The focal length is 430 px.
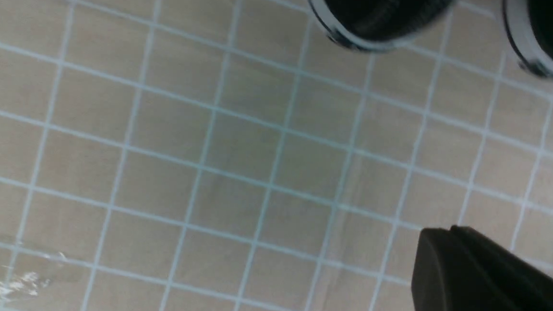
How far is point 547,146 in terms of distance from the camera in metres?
0.33

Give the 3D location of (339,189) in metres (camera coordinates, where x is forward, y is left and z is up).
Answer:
(0.313, -0.046, -0.025)

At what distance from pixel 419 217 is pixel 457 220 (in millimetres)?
31

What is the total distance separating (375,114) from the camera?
1.028ft

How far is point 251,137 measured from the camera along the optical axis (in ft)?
0.99

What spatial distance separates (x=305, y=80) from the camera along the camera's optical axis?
305 millimetres

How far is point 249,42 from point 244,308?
7.33 inches

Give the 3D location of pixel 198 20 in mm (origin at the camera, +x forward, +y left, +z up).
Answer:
(292, 52, 91)

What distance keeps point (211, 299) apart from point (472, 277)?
24.1 cm

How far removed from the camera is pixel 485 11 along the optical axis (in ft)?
1.04

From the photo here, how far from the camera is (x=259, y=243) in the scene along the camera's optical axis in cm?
30.7

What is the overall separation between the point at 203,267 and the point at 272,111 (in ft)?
0.39

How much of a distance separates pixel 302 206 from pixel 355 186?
42 mm

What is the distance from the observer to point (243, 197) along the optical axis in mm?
304

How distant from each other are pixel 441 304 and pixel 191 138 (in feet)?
0.75

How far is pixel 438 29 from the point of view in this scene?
1.032ft

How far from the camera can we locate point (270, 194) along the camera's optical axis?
1.005ft

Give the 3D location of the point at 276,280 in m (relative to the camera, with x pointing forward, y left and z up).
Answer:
(0.311, 0.000, -0.090)
